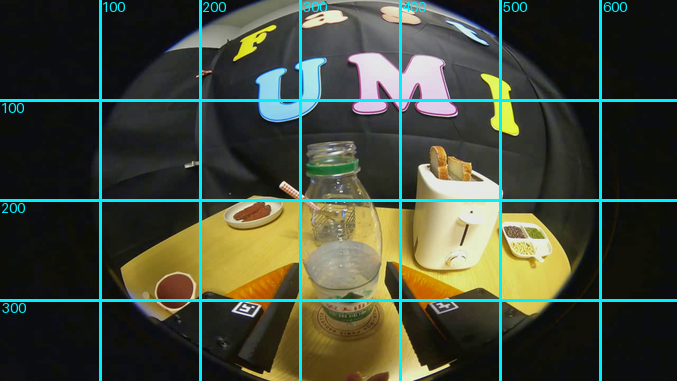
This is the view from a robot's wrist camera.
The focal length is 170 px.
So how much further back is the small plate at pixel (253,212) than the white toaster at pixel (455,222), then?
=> With the white toaster at pixel (455,222) set to zero depth, the small plate at pixel (253,212) sits at 303 mm.
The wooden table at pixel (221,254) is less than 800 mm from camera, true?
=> yes
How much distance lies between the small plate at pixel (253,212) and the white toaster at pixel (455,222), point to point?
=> distance from the small plate at pixel (253,212) to the white toaster at pixel (455,222) is roughly 530 mm
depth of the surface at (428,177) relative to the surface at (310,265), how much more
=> Compared with the surface at (310,265), the surface at (428,177) is farther from the lens by 153 mm.
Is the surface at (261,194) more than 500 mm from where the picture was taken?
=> yes
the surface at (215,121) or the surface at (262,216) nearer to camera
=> Looking at the surface at (215,121) and the surface at (262,216), what sits nearer the lens is the surface at (262,216).
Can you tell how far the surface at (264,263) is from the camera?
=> The distance from the camera to the surface at (264,263) is 285 mm.
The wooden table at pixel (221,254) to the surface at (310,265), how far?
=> The distance of the wooden table at pixel (221,254) from the surface at (310,265) is about 348 mm.
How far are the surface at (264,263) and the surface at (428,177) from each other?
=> The actual distance between the surface at (264,263) and the surface at (428,177) is close to 343 mm.
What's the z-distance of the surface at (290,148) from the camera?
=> Looking through the camera, the surface at (290,148) is about 616 mm away.
